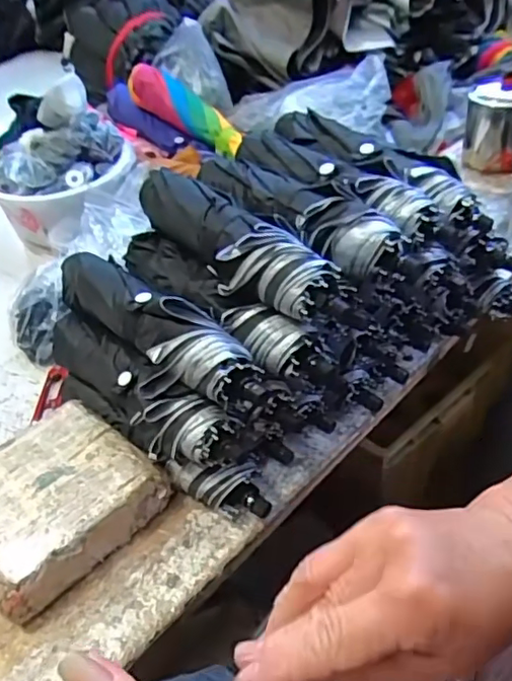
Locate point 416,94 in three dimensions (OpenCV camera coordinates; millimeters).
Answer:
(239, -361, 895)

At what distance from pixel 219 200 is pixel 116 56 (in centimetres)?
68.8

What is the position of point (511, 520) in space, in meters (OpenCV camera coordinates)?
(0.112, 0.079, 0.243)

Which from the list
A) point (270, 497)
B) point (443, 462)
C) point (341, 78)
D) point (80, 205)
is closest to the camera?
point (270, 497)

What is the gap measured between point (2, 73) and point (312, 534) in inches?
47.98

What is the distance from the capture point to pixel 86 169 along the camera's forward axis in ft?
2.505

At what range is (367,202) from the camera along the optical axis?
45.9 cm

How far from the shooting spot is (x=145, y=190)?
0.508 meters

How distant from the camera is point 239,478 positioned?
0.427m

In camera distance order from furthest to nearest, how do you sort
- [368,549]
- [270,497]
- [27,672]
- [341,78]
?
1. [341,78]
2. [270,497]
3. [27,672]
4. [368,549]

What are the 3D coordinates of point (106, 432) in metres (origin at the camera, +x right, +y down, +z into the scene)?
(-0.119, 0.074, 0.469)

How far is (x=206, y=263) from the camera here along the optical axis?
45.8 centimetres

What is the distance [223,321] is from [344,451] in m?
0.163

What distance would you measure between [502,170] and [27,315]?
57.2cm

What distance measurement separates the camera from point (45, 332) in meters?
0.622

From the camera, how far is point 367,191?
46.1 cm

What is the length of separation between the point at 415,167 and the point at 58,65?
1.189 metres

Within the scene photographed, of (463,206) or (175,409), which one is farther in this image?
(463,206)

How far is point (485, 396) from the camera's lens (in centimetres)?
113.9

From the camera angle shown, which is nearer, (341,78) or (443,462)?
(341,78)

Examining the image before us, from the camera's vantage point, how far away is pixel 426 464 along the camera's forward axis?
3.526 feet

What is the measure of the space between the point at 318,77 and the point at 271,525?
0.622 m

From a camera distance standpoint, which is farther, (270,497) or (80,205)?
(80,205)
